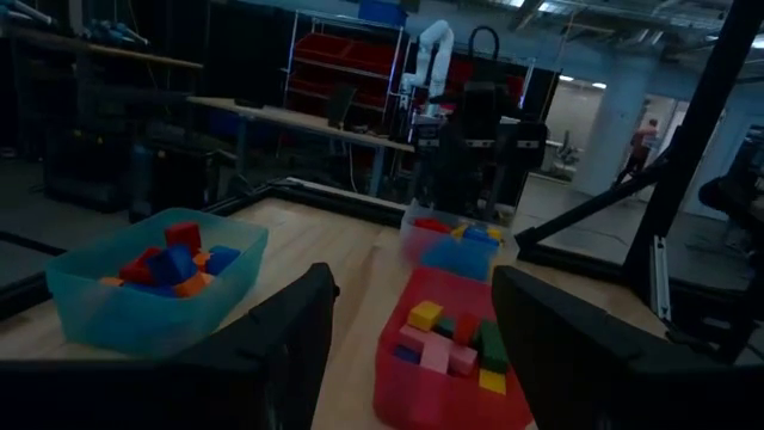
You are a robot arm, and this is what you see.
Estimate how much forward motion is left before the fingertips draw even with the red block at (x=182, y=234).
11.8 inches.
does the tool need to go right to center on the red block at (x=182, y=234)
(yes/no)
No.
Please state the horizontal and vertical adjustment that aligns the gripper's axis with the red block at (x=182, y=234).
Left: 9.4 inches; down: 4.3 inches.
